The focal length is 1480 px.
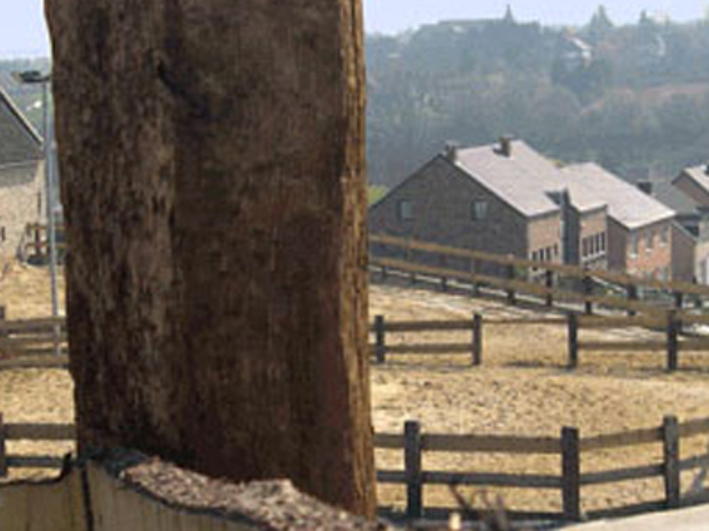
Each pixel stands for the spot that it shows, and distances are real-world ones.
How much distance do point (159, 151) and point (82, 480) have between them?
405 mm

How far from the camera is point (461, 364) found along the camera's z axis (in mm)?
24712

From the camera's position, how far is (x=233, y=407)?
1.82m

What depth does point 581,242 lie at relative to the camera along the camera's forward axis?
6463 cm

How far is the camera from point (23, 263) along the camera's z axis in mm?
40540

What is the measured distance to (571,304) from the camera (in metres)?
34.8

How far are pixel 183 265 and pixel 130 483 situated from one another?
0.30 metres

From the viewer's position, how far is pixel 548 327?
2964 cm

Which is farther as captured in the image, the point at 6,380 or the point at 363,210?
the point at 6,380

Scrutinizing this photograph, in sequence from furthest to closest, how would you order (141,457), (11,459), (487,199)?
(487,199) → (11,459) → (141,457)

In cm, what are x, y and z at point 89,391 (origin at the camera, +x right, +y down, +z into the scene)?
(-35, 17, 197)

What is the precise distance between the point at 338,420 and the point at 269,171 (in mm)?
329

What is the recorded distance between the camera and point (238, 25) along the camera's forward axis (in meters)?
1.78

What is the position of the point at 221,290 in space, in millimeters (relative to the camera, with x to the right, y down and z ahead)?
(-162, 30, 1798)

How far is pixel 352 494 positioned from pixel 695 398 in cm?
2059

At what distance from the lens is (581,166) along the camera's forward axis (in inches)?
2901

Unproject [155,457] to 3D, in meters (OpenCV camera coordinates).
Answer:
(-0.24, 0.23, 1.78)

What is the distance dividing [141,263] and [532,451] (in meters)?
13.2

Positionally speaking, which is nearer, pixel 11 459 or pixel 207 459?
pixel 207 459

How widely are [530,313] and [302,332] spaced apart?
101 ft

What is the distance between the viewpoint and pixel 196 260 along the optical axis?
1.79m

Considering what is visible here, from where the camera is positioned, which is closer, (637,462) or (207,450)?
(207,450)

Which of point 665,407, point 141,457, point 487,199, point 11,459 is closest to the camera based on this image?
point 141,457
